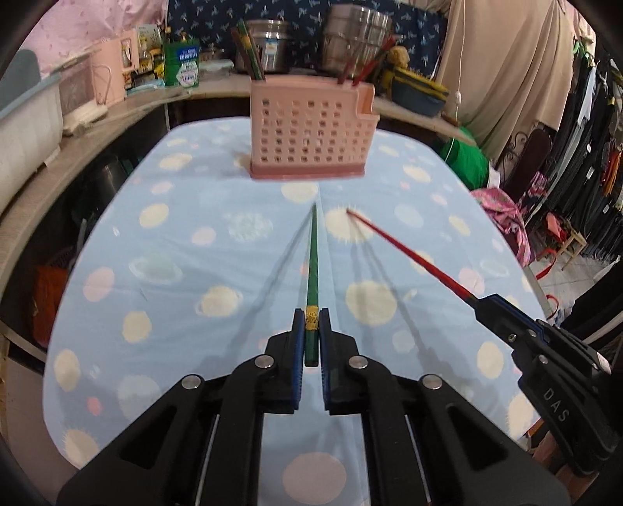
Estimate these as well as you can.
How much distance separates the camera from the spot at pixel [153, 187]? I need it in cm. 30.2 centimeters
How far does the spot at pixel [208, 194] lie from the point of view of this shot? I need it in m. 0.303 meters
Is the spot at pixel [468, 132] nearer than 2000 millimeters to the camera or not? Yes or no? yes
